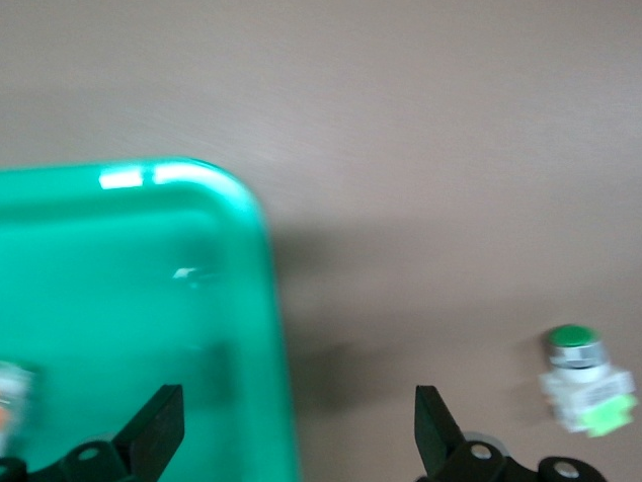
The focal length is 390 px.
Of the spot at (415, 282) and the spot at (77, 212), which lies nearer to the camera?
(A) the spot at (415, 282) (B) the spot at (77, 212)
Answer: (B) the spot at (77, 212)
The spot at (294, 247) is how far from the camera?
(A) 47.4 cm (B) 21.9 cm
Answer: (B) 21.9 cm
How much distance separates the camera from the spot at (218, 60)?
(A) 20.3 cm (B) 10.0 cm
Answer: (A) 20.3 cm
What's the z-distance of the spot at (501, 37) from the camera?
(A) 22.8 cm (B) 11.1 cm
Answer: (A) 22.8 cm
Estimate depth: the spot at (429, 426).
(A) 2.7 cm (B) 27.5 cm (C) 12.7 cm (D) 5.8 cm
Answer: (C) 12.7 cm
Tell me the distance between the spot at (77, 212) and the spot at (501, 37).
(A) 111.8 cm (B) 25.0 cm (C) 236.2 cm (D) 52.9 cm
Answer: (B) 25.0 cm
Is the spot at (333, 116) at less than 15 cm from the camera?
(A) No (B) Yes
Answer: (A) No
